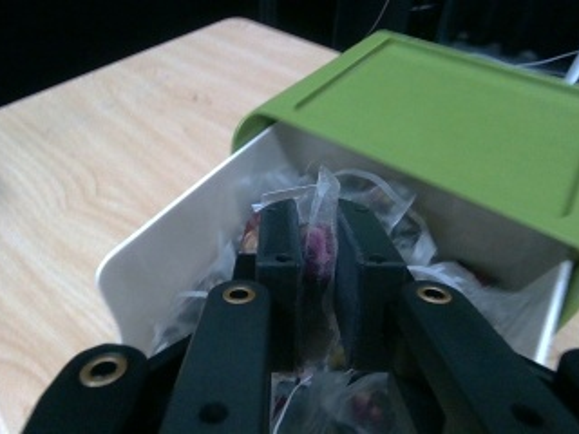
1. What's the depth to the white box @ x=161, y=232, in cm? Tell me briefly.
Along the camera's viewing axis, the white box @ x=161, y=232 is 15.6 cm out.
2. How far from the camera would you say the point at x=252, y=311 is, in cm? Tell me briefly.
The distance between the lens and the point at x=252, y=311 is 6.7 cm.
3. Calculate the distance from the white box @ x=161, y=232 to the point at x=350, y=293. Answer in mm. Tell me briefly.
The distance of the white box @ x=161, y=232 from the point at x=350, y=293 is about 98 mm.
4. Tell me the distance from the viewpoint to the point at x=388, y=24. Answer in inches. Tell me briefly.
In this image, the depth of the point at x=388, y=24 is roughly 56.5 in.
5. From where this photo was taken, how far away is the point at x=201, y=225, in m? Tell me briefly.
From the viewpoint of this photo, the point at x=201, y=225 is 0.174 m away.
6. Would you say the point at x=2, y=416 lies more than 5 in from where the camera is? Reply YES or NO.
YES
